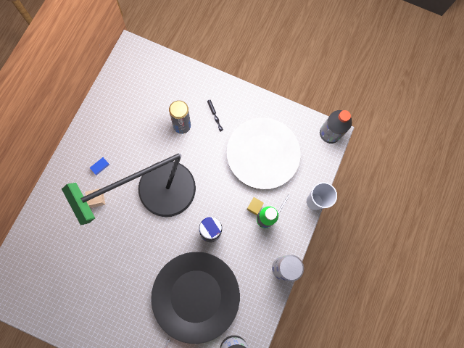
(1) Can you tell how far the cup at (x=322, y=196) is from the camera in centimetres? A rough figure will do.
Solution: 121 centimeters.
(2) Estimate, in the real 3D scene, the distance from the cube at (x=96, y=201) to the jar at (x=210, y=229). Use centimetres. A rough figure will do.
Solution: 33 centimeters.
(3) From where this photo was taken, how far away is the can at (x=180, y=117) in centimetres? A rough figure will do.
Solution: 112 centimeters.
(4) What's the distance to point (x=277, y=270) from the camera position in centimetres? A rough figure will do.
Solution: 107 centimeters.
